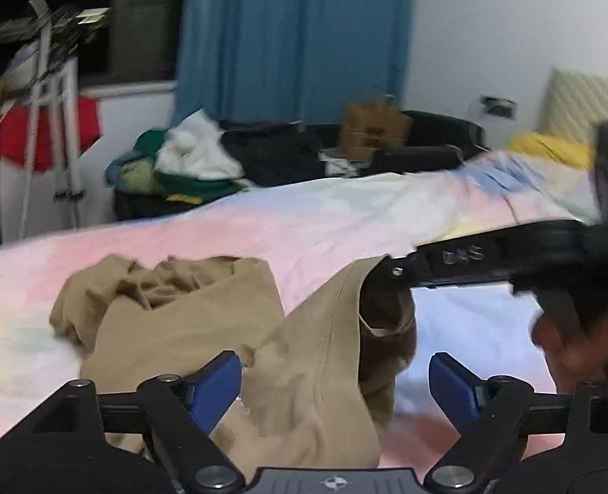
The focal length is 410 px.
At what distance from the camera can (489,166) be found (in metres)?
1.097

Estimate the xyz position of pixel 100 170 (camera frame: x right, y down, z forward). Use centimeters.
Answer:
(-85.7, -32.2, 152.6)

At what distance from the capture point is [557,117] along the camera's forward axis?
1.330 m

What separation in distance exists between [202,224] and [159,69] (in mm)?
1388

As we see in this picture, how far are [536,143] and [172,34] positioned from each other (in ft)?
5.309

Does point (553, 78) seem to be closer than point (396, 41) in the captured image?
Yes

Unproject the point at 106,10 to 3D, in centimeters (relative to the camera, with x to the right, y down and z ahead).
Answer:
(-91.3, -106.2, 143.9)

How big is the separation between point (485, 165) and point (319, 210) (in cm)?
68.6

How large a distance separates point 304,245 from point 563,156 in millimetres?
1112

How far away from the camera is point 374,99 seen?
6.907ft

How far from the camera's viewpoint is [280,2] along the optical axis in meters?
1.631

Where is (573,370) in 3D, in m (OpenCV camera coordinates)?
(0.138, 0.064, 0.169)

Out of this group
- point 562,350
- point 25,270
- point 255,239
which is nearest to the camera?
point 562,350

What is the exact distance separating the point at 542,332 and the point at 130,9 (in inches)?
76.00

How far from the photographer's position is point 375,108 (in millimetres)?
1857

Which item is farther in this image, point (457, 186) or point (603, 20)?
point (603, 20)

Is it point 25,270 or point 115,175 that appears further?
point 115,175

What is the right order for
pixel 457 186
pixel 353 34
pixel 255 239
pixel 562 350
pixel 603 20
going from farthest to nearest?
pixel 353 34, pixel 603 20, pixel 457 186, pixel 255 239, pixel 562 350

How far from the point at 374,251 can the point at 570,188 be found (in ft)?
2.324

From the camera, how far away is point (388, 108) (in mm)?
1868

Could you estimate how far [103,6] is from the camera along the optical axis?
143.1 centimetres

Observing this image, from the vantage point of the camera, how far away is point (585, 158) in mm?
1093

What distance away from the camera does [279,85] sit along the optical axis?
71.17 inches
